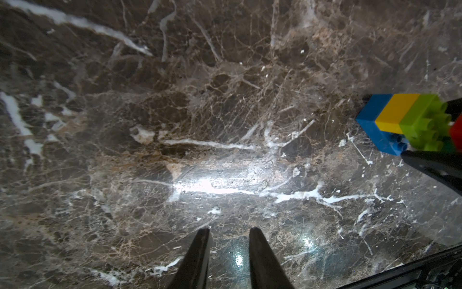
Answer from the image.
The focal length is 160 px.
how far away is the blue brick @ <388, 142> from the camera in this shot
Use centimeters.

Roughly 17.0cm.

Ignoring left-right and up-down, how far ahead of the fingers along the gripper's axis is the yellow brick @ <397, 108>, in centimeters?

8.6cm along the approach axis.

For the next grasp on the blue brick @ <388, 142>, shift left or shift right?

Easy: right.

Which way is the yellow brick @ <397, 108> from the gripper, left or right?

Right, no doubt.

